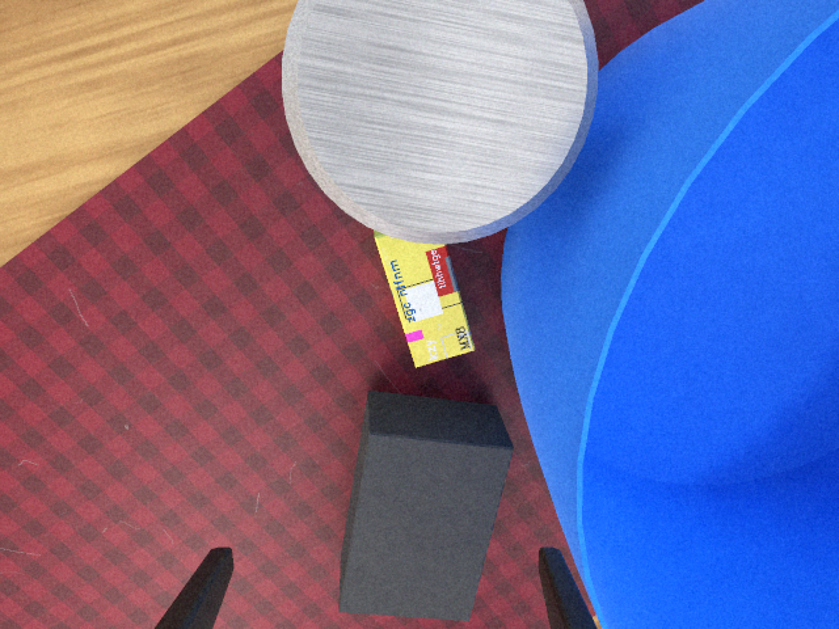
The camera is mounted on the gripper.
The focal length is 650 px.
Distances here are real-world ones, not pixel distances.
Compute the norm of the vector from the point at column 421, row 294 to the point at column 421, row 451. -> Approximately 6.4 centimetres
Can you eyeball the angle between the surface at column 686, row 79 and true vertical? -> Approximately 3°
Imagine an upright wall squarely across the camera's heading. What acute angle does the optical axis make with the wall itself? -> Approximately 21°
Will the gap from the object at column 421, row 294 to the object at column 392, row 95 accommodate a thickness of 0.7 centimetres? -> Yes
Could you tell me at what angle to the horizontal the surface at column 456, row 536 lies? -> Approximately 0°
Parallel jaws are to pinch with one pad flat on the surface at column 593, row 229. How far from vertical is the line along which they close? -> Approximately 87°
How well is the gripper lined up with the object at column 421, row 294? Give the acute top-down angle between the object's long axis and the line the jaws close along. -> Approximately 75°
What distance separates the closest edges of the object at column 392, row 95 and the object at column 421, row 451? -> Approximately 9.5 centimetres
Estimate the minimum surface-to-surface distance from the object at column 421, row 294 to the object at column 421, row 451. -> Approximately 2.3 centimetres
